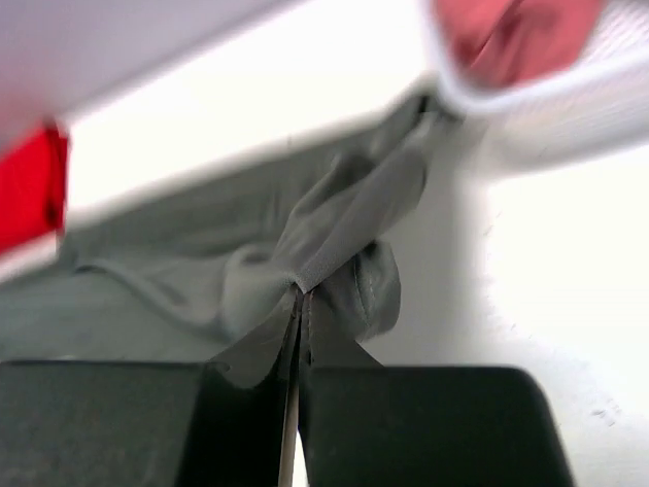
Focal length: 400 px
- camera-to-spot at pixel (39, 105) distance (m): 0.700
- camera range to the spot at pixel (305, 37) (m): 0.547
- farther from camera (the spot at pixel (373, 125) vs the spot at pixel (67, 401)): spot at pixel (373, 125)
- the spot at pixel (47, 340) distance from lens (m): 0.532
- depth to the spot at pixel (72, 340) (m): 0.516
